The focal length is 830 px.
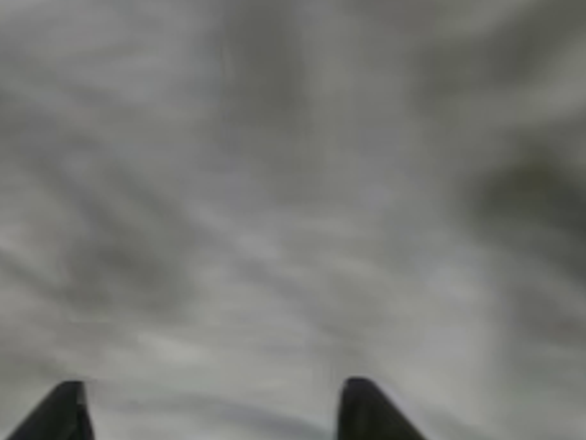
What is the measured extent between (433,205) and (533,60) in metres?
0.03

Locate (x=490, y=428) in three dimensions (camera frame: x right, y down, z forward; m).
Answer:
(0.030, 0.031, 0.133)

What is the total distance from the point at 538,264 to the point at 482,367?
0.02 meters

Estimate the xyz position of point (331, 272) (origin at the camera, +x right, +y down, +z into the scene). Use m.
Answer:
(0.005, 0.007, 0.125)

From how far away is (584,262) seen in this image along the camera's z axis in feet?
0.41

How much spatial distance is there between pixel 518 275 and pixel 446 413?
24mm

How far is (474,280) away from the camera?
0.13m

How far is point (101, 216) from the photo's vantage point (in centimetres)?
12.3

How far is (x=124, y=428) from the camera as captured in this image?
13.3 cm

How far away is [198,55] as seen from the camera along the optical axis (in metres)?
0.12

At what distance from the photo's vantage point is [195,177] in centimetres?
12.1

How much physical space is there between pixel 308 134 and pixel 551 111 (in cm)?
3.4

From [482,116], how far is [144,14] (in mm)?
50

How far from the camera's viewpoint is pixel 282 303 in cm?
12.7

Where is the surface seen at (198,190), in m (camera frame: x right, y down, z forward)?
(-0.014, -0.004, 0.121)

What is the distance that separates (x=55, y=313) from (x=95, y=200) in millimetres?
20

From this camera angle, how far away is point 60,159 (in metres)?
0.12

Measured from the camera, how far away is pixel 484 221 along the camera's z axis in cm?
12.3
